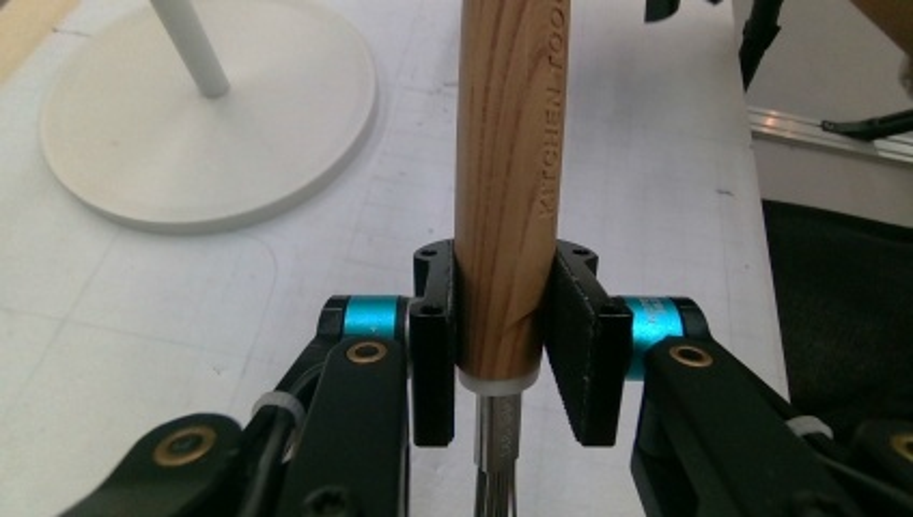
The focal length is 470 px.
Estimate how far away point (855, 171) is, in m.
1.101
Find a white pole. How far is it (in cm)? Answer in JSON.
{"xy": [179, 24], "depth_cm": 25.6}
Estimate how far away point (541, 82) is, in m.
0.080
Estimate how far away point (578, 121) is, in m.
0.319
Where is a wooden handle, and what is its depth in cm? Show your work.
Pixel: (515, 31)
Opposite edges: (458, 187), (559, 192)
Apparent size = sqrt((559 - 458)^2 + (192 - 187)^2) = 101 px
True size ≈ 1.8 cm
Distance from the camera = focal length * true size / apparent size = 470 * 1.8 / 101 = 8.4 cm
